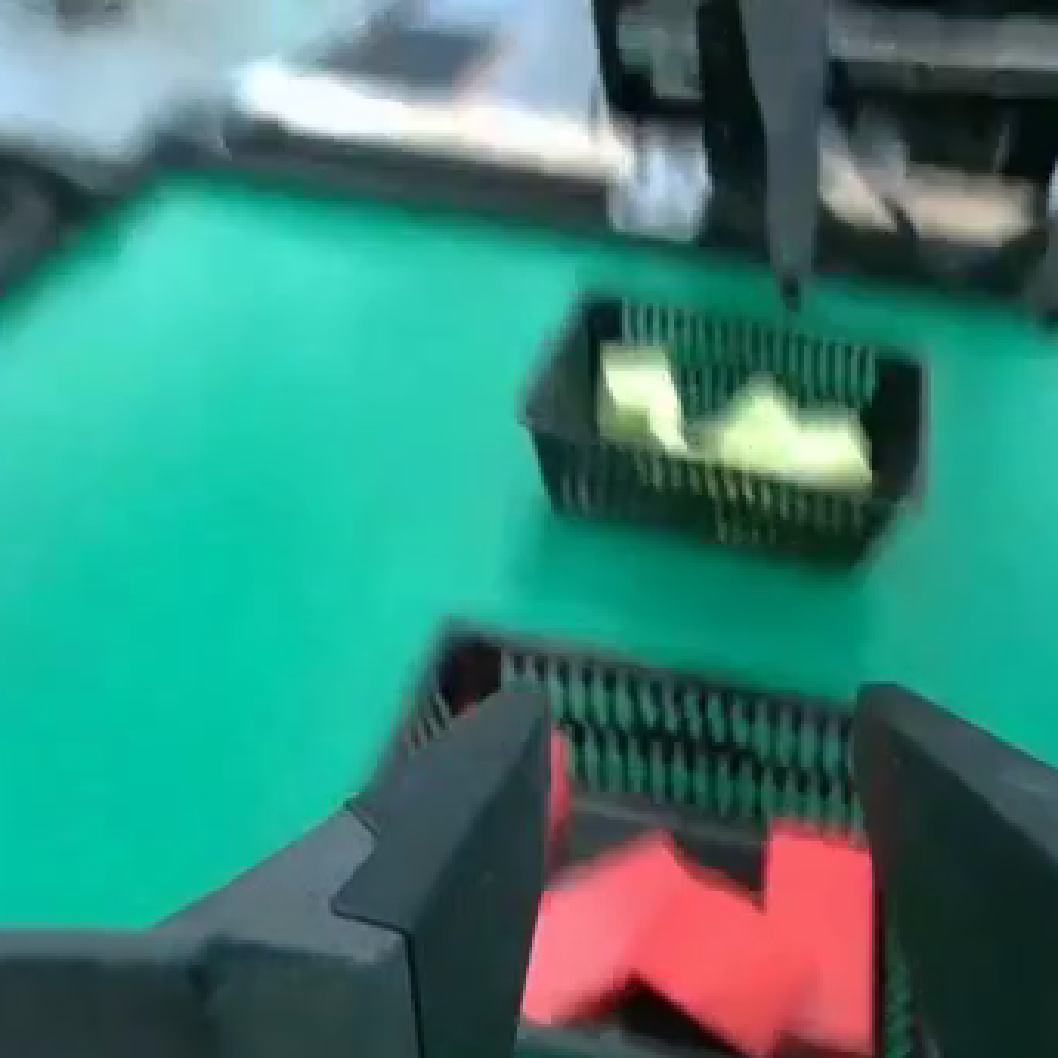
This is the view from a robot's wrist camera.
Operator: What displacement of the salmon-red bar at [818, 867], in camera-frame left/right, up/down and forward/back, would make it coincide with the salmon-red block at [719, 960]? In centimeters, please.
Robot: left by 3.3 cm, down by 1.6 cm and back by 3.1 cm
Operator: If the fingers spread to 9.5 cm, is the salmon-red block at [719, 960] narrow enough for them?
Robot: yes
